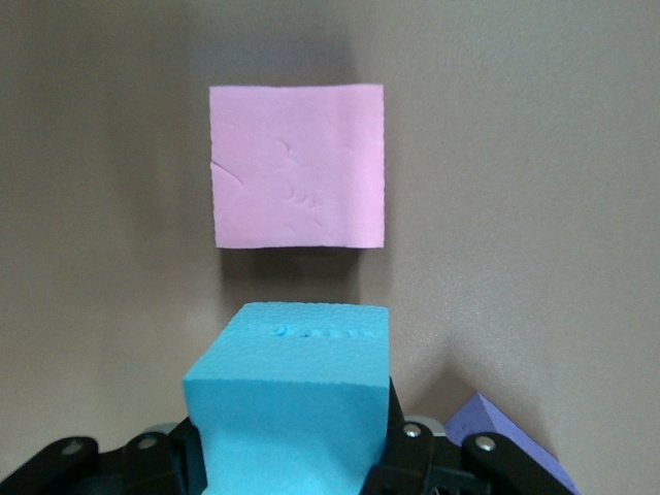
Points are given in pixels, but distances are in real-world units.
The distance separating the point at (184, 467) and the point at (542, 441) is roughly 19.6 cm.
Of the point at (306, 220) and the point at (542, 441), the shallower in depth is the point at (306, 220).
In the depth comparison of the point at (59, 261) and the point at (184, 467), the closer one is the point at (184, 467).
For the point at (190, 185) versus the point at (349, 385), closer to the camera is the point at (349, 385).
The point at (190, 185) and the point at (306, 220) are 9.5 cm apart.
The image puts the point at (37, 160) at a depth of 21.7 cm.
